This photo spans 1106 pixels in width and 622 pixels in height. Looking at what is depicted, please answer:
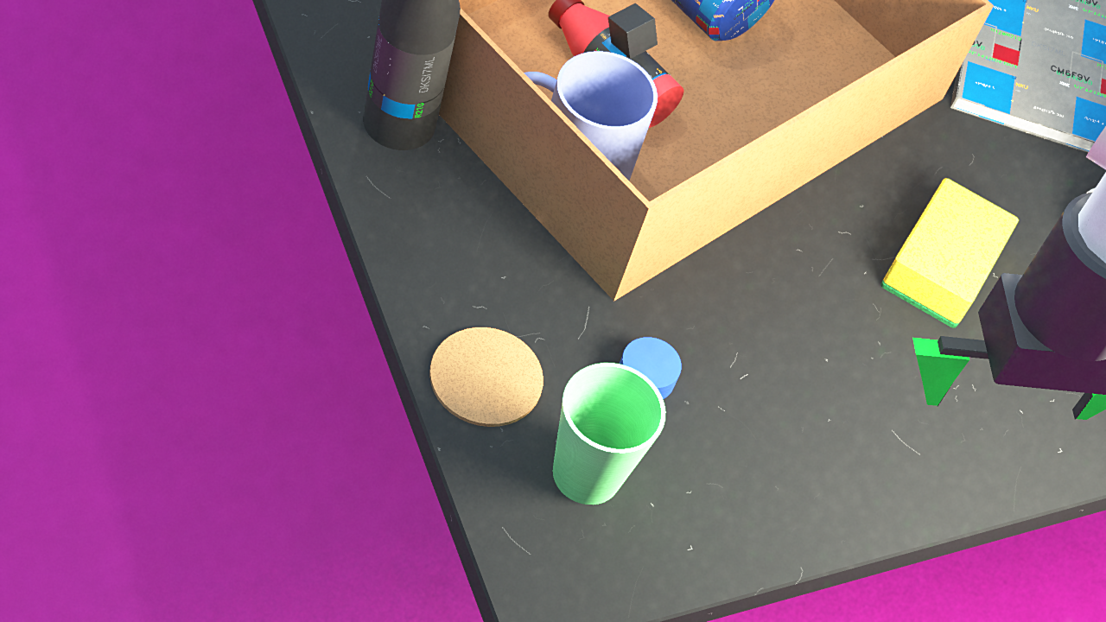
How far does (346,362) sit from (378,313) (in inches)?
28.98

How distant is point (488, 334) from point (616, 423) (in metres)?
0.13

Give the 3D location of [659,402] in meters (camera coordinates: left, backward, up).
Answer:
(-0.074, -1.292, -0.064)

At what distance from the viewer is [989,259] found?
149.7 cm

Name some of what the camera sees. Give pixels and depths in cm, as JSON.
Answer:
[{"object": "coaster", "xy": [486, 377], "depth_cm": 138.5}, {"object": "cylinder", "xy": [654, 362], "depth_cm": 140.1}]

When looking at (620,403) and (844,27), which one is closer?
(620,403)

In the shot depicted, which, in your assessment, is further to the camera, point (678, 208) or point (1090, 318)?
point (678, 208)

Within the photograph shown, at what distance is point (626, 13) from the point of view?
152.3 centimetres

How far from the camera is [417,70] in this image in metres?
1.42

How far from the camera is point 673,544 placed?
1.34 meters

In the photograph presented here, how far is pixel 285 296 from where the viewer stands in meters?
2.17

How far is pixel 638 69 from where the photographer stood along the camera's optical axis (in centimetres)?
146.5

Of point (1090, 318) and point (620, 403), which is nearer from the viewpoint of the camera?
point (1090, 318)

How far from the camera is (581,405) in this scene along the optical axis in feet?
4.35

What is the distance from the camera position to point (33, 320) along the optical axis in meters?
2.09

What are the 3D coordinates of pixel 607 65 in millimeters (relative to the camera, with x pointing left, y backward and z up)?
(-43, -1476, 196)

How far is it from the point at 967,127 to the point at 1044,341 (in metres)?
0.71

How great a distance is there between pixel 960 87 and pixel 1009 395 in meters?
0.31
